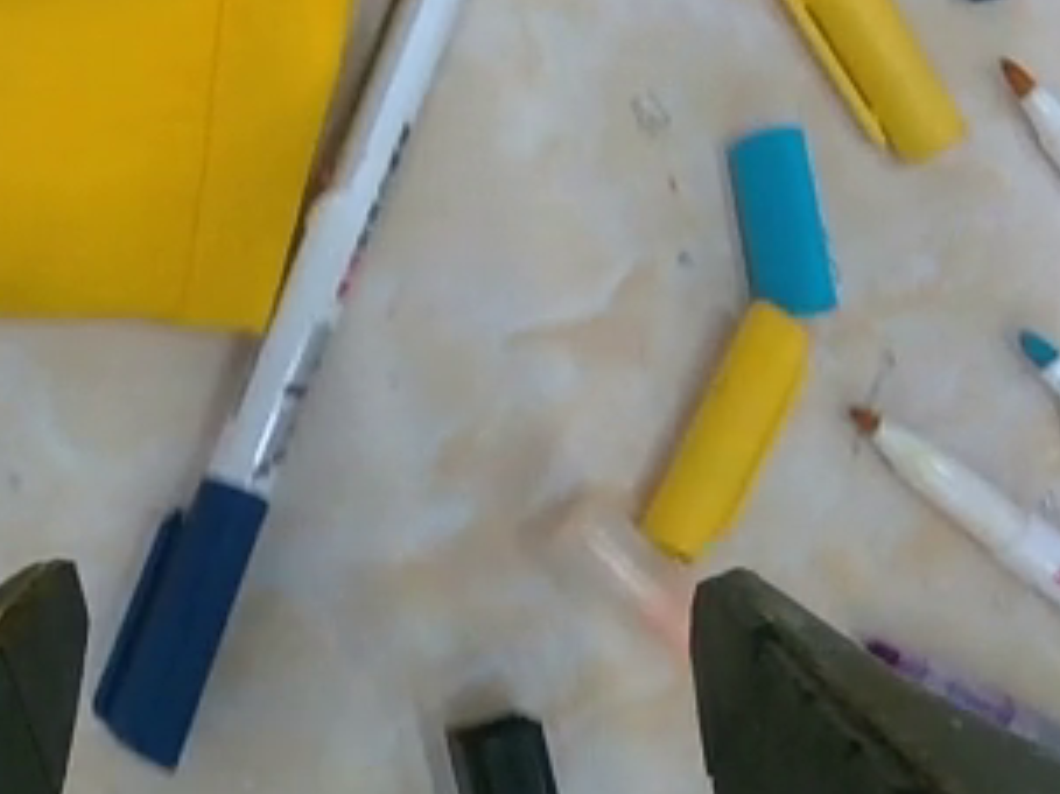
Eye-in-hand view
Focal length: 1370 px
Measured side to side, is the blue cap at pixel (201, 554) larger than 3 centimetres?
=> nope
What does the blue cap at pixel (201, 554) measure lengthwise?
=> approximately 4.0 centimetres
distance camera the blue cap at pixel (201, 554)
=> approximately 19.7 centimetres
